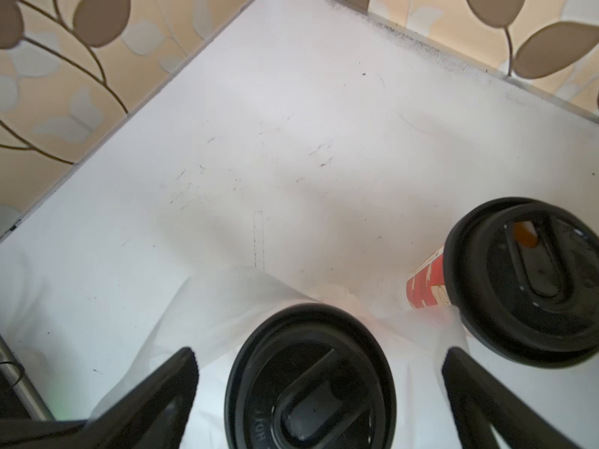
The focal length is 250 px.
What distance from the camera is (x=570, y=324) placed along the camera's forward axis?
116 millimetres

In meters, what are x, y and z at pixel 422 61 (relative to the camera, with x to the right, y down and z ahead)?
(0.204, -0.252, 0.398)

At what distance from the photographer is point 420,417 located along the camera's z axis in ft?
0.85

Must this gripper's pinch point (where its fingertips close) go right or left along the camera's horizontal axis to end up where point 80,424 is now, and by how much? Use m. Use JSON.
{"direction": "left", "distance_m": 0.099}

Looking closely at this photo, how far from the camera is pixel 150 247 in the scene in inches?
14.28

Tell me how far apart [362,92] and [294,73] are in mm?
122

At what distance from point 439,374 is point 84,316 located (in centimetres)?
43.9

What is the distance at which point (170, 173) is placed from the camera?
39.6 cm

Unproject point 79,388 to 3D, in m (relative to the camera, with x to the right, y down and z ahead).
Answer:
(-0.257, 0.180, 0.320)

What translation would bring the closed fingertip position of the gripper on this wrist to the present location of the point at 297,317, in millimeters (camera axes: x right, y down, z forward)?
(-8, -1, 45)

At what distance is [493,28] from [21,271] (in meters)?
0.75

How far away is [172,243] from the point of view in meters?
0.36

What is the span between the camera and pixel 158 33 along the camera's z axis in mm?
471

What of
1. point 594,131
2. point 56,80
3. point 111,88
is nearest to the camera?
point 594,131

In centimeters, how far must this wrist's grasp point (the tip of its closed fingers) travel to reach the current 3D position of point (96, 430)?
6.5

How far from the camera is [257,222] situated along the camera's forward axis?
35.2 centimetres

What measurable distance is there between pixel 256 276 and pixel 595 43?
516mm

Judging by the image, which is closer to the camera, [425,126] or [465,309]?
[465,309]

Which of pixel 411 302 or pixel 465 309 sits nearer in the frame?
pixel 465 309

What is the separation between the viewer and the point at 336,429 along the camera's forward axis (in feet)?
0.39

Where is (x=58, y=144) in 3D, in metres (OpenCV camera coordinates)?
(-0.407, -0.128, 0.458)

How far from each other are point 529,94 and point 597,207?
0.18 m

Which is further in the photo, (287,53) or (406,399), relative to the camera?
(287,53)

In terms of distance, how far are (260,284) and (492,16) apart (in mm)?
486

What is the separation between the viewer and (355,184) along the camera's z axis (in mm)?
348

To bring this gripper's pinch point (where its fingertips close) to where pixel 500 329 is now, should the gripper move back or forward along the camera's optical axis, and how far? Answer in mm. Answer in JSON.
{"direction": "forward", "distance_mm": 30}

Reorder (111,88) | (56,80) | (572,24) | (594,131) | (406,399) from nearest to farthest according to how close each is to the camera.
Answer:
(406,399) < (572,24) < (594,131) < (56,80) < (111,88)
